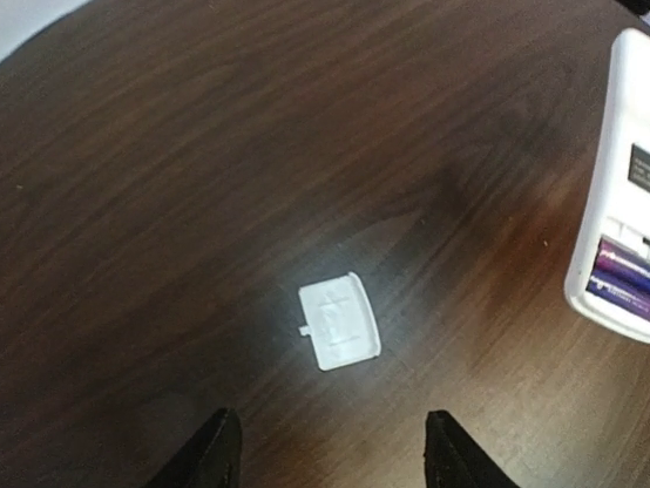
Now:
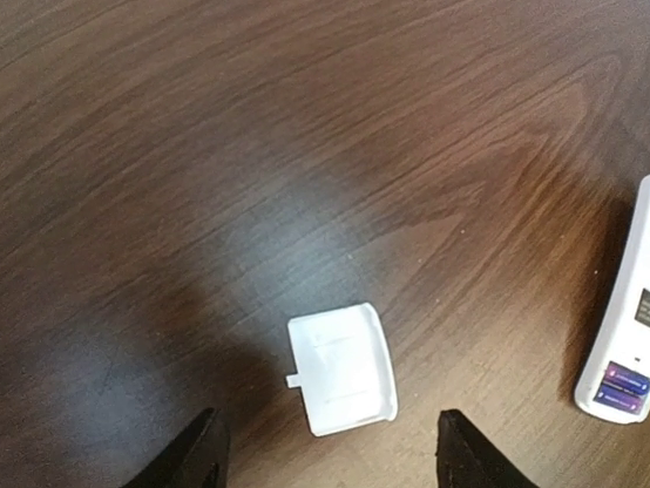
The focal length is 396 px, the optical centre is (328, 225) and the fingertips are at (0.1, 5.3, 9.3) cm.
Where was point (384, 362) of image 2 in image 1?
[368, 314]
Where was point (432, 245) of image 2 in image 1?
[400, 232]
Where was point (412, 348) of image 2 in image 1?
[391, 306]
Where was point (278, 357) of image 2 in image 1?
[293, 315]
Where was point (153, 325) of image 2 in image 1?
[207, 301]
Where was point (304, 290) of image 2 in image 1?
[310, 269]
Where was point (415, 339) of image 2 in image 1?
[393, 299]
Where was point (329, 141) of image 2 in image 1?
[321, 170]
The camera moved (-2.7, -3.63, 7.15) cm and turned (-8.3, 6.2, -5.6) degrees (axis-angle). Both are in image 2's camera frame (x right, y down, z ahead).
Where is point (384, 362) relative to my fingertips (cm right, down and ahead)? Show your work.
In image 1: (368, 314)
Lens distortion: small
Corrected for the turn = (368, 314) rotated by (8.3, -6.2, 5.6) degrees = (319, 256)
Shift in y = 256 - 362 = -106 px
Pixels from centre = 256 - 225 = 31 px
Depth = (focal length · move down - pixels from centre · move ahead) / shift = (396 · (-3.63) - 31 · 7.15) / (-106) = (-1437.48 - 221.65) / (-106) = -1659.13 / (-106) = 15.7 cm
Right of the camera ≈ 2.3 cm
Down from the camera ≈ 5.7 cm
Offset = (right, down, depth) - fingertips = (2.3, 5.7, 15.7) - (0.1, 5.3, 9.3) = (2.2, 0.4, 6.4) cm
Between the fingers? no
